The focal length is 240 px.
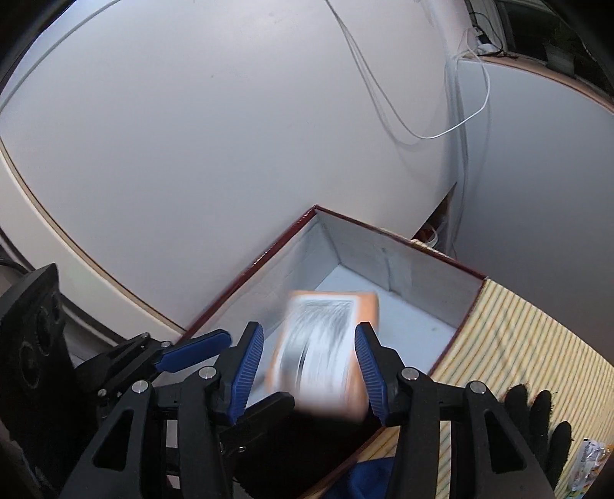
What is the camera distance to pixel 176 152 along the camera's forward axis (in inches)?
5.54

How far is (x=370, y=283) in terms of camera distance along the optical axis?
0.274 metres

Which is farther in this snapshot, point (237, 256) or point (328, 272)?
point (328, 272)

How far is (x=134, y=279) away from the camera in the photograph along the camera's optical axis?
0.522ft

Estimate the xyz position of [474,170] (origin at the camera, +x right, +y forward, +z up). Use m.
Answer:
(0.385, 0.419, 0.223)

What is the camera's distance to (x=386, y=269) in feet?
0.745

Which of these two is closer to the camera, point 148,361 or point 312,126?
point 148,361

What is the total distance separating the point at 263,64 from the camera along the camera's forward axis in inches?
5.52

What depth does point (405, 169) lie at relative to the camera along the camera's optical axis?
32.2 cm

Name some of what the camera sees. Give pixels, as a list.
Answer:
- small packet [587, 465]
- striped yellow mat [518, 346]
- blue cloth [368, 476]
- box [464, 307]
- black glove [537, 422]

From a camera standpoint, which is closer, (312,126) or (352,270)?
(312,126)

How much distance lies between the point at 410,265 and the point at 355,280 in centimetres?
10.3

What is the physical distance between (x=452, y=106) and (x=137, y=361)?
0.589 m

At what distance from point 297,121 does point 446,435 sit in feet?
1.033

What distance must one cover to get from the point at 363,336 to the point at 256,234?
0.505 ft

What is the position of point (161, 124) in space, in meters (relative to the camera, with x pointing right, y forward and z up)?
(-0.104, 0.122, 0.100)

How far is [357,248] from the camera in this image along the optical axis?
0.789ft

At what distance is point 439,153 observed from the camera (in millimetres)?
367
